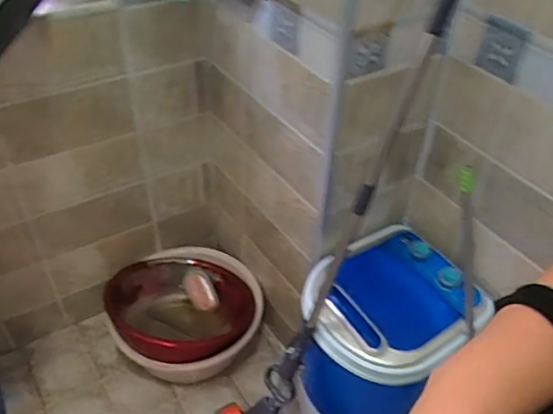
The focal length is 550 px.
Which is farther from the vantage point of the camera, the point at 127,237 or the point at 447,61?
the point at 127,237

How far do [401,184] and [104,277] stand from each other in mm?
895

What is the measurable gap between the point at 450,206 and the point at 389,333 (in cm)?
33.5

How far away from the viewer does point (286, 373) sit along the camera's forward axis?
1142 millimetres

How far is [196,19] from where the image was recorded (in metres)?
1.20

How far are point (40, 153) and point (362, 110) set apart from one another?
2.364 feet

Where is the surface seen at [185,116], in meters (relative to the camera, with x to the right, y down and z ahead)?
(-0.233, -0.231, 1.409)

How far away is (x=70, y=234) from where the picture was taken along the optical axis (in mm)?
1424

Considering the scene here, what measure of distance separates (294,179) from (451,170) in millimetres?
337

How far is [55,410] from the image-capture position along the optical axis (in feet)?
4.63

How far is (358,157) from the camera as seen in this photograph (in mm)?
1107

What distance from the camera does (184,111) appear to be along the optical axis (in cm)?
139.7

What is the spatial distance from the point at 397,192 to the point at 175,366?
0.69 m

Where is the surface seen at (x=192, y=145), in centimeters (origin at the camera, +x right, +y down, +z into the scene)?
(-22.5, -16.4, 146.9)

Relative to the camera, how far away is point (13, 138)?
117.4cm

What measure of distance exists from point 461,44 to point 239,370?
3.317 feet

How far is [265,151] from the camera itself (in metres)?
1.25

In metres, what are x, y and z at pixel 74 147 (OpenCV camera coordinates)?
(-0.473, -0.140, 1.295)

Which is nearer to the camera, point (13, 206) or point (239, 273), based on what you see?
point (13, 206)

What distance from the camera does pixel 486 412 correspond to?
307mm

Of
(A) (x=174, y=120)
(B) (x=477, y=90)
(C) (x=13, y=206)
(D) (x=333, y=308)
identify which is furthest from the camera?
(A) (x=174, y=120)

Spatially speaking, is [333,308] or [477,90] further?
[333,308]

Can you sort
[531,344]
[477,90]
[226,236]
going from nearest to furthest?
[531,344] < [477,90] < [226,236]
